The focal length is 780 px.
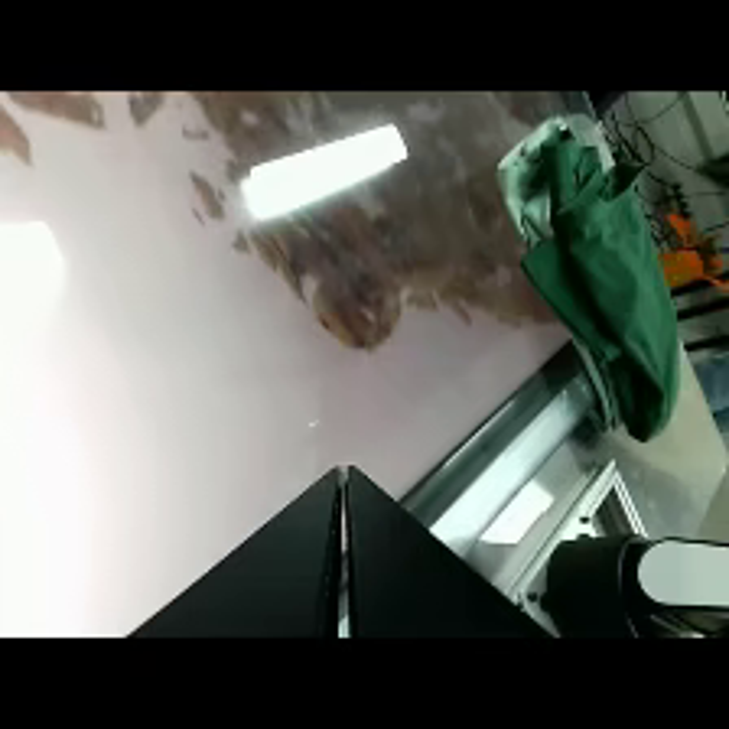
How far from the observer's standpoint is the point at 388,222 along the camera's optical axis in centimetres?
67.7

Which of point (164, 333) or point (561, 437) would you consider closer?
point (164, 333)

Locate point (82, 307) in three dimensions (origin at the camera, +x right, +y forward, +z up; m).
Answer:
(-0.150, 0.457, 0.040)

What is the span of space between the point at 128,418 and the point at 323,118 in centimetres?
31.6

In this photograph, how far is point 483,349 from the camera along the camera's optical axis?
0.742 meters

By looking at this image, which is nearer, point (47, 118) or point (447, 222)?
point (47, 118)

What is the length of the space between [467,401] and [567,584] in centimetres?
18.1

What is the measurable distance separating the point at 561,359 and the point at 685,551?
0.273 meters

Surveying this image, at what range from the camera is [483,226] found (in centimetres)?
78.2

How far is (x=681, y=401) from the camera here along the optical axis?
1.044 m

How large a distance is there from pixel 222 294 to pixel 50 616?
23.1cm

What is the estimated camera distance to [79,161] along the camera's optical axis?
0.472 meters

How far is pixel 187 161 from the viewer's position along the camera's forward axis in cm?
53.3

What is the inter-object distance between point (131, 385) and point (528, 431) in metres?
0.434

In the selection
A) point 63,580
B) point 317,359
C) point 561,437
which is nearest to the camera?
point 63,580

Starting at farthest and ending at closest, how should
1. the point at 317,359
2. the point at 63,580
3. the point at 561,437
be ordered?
1. the point at 561,437
2. the point at 317,359
3. the point at 63,580

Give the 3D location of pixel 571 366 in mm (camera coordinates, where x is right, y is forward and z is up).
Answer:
(253, 854, 12)

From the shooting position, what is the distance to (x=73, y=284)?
454mm

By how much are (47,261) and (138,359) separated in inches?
3.07

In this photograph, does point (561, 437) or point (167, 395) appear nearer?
point (167, 395)

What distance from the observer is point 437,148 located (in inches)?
29.58

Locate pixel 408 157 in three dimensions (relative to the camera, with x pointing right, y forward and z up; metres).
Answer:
(0.063, 0.715, 0.201)

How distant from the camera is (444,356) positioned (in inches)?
27.47
